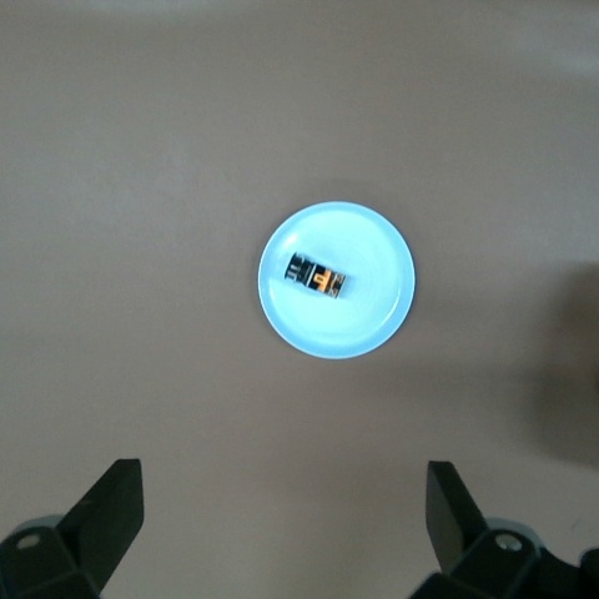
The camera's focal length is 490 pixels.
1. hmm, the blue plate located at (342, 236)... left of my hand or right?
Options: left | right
right
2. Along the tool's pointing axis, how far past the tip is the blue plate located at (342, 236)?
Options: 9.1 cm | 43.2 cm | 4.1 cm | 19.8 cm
43.2 cm
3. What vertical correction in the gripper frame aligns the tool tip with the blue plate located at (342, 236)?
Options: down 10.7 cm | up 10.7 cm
up 10.7 cm
